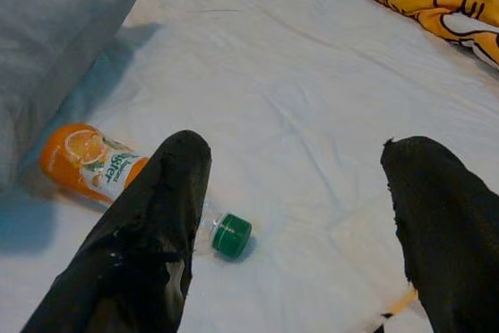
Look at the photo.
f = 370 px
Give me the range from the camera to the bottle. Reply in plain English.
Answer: The image puts the bottle at a depth of 12 inches.
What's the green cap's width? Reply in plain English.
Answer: The width of the green cap is 1 inch.
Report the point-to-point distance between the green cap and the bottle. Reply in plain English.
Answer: The direct distance between the green cap and the bottle works out to 5 inches.
